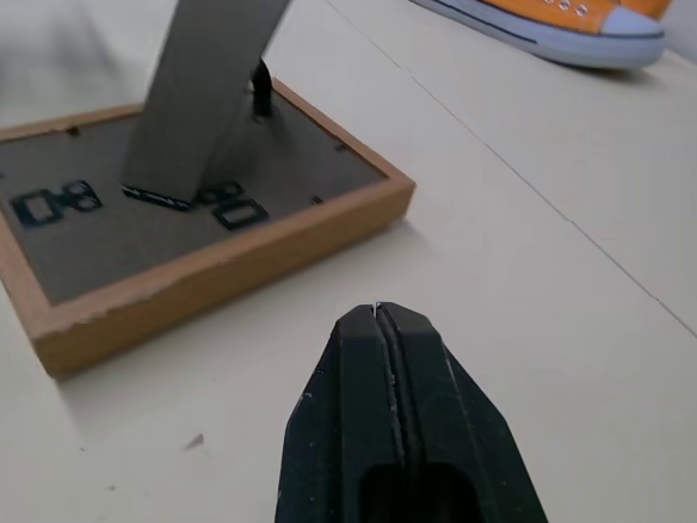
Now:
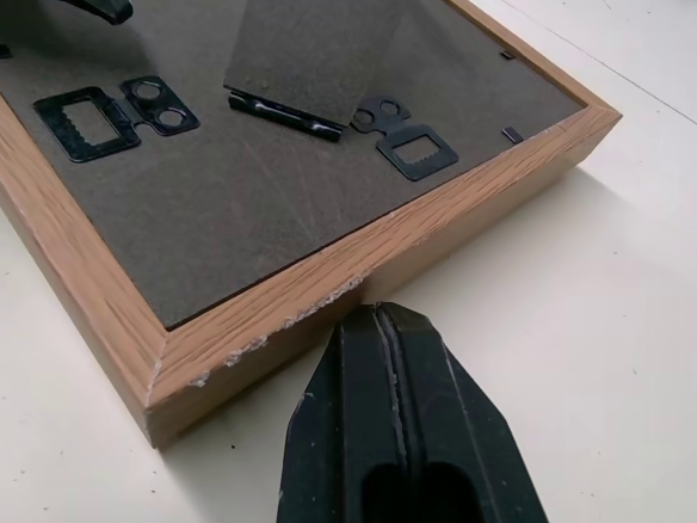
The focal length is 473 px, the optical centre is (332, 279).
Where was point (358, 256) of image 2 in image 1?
[170, 265]
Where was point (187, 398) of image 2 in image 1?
[52, 331]
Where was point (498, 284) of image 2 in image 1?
[305, 293]
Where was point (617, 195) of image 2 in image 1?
[430, 237]
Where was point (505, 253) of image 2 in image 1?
[320, 273]
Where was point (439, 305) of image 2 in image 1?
[256, 303]
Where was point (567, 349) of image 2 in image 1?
hidden
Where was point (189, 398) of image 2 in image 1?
[53, 331]
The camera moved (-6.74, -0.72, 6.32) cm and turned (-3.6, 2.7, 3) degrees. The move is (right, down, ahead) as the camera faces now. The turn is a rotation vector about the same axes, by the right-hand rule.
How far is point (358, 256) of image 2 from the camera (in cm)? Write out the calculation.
Match in image 1: (170, 265)
Lens distortion: small
Without the rotation = (170, 265) rotated by (3.6, -2.7, -3) degrees = (143, 244)
Shift in x = 143 − 358 = -215 px
Pixels from centre = 143 − 332 = -189 px
Depth = (focal length × move right − pixels from centre × move ahead) ÷ shift = (473 × (-6.74) − (-189) × 6.32) ÷ (-215) = (-3188.02 − (-1194.48)) ÷ (-215) = -1993.54 ÷ (-215) = 9.3 cm
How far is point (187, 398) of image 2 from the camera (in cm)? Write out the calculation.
Match in image 1: (52, 331)
Lens distortion: small
Without the rotation = (52, 331) rotated by (3.6, -2.7, -3) degrees = (25, 318)
Shift in x = 25 − 187 = -162 px
Pixels from centre = 25 − 332 = -307 px
Depth = (focal length × move right − pixels from centre × move ahead) ÷ shift = (473 × (-6.74) − (-307) × 6.32) ÷ (-162) = (-3188.02 − (-1940.24)) ÷ (-162) = -1247.78 ÷ (-162) = 7.7 cm
